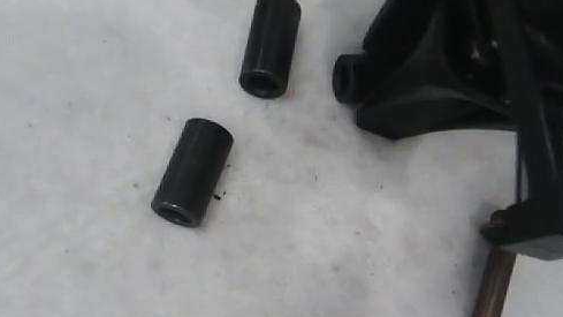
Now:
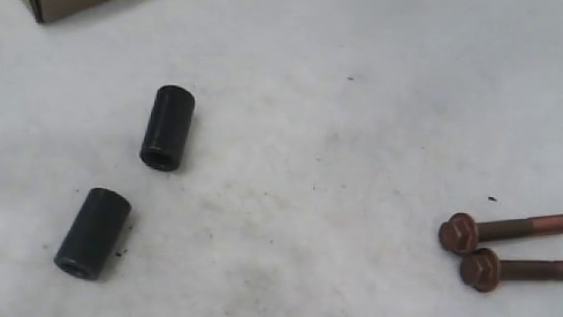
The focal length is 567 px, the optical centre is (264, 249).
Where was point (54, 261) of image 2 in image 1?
[151, 204]
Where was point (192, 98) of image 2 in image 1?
[299, 8]
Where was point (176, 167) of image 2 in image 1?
[279, 95]
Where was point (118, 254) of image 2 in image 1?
[217, 196]
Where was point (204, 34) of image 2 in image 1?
out of view
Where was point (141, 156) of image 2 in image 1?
[239, 79]
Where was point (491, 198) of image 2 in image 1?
out of view
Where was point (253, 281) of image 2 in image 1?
[362, 233]
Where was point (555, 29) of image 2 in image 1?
out of view
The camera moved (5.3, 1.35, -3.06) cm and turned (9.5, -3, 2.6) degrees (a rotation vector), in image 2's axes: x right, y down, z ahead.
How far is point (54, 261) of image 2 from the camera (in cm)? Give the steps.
In image 1: (151, 204)
Lens distortion: small
With the camera's turn undone = (151, 204) rotated by (-9.5, 3, -2.6) degrees = (182, 303)
Disparity in x = 182 - 54 = 128 px
Pixels from centre = 182 - 264 = -82 px
Depth = (focal length * move right - pixels from centre * move ahead) / disparity = (567 * 5.3 - (-82) * (-3.06)) / 128 = (3005.1 - 250.92) / 128 = 2754.18 / 128 = 21.5 cm
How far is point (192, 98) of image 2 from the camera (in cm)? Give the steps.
In image 1: (299, 8)
Lens distortion: small
With the camera's turn undone = (299, 8) rotated by (-9.5, 3, -2.6) degrees = (318, 110)
Disparity in x = 318 - 192 = 126 px
Pixels from centre = 318 - 264 = 54 px
Depth = (focal length * move right - pixels from centre * move ahead) / disparity = (567 * 5.3 - 54 * (-3.06)) / 126 = (3005.1 - (-165.24)) / 126 = 3170.34 / 126 = 25.2 cm
